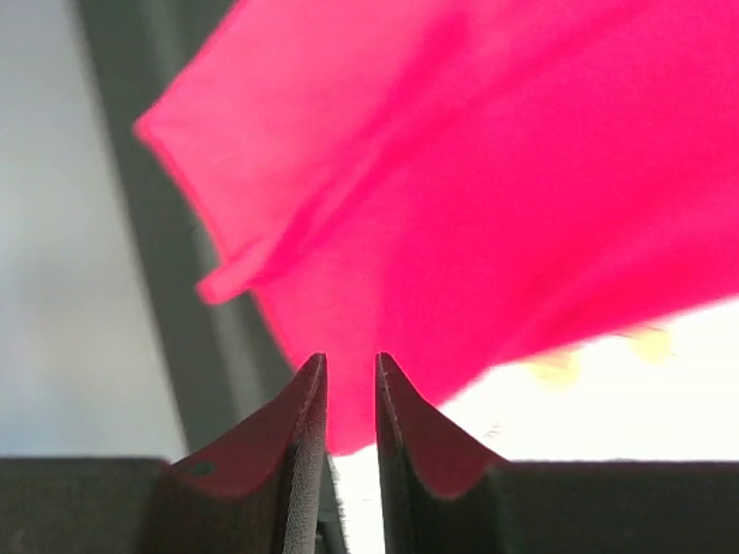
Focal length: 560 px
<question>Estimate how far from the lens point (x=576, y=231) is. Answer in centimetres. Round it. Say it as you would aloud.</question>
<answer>Twenty centimetres.</answer>
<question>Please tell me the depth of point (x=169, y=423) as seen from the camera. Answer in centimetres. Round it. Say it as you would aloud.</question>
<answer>Thirty-six centimetres.</answer>
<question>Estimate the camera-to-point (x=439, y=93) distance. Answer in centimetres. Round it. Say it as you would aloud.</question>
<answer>Twenty-one centimetres.</answer>
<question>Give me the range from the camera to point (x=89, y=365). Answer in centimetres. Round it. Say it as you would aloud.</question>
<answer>Thirty-nine centimetres.</answer>
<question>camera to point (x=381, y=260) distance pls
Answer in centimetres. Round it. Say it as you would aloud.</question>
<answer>Twenty-four centimetres.</answer>
